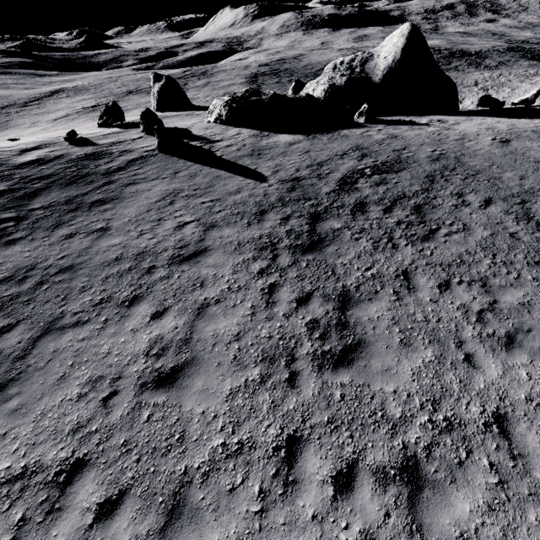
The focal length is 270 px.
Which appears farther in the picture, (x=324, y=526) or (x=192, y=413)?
(x=192, y=413)

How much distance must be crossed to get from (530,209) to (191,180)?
1427 centimetres

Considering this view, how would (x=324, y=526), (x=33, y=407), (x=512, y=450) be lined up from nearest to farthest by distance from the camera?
(x=324, y=526) → (x=512, y=450) → (x=33, y=407)

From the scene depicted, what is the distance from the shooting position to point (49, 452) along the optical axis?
5324 mm

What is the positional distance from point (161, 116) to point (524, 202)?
33.7 meters

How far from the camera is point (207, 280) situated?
334 inches

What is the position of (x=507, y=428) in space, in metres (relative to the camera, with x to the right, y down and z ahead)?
(4.57, 3.05, 5.20)

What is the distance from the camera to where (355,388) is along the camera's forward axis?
5.91 m

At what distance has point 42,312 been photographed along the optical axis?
7824 mm

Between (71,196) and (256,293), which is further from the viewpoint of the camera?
(71,196)

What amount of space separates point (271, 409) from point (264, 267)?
434cm

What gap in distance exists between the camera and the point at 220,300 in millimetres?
7879

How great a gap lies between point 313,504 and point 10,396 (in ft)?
22.8

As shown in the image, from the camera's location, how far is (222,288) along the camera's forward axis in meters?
8.22

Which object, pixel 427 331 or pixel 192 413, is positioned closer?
pixel 192 413

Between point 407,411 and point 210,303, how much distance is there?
5448 mm

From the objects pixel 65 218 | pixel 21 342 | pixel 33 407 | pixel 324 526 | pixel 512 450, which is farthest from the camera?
pixel 65 218

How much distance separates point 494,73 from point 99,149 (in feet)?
229

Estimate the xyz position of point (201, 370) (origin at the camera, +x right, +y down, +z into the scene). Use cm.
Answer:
(-163, 239, 639)

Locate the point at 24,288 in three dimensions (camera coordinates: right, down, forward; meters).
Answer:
(-7.76, 0.57, 8.52)

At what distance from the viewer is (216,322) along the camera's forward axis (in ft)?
24.1

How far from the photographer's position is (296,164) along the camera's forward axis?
14.1 m

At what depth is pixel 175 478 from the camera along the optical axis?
16.2 feet
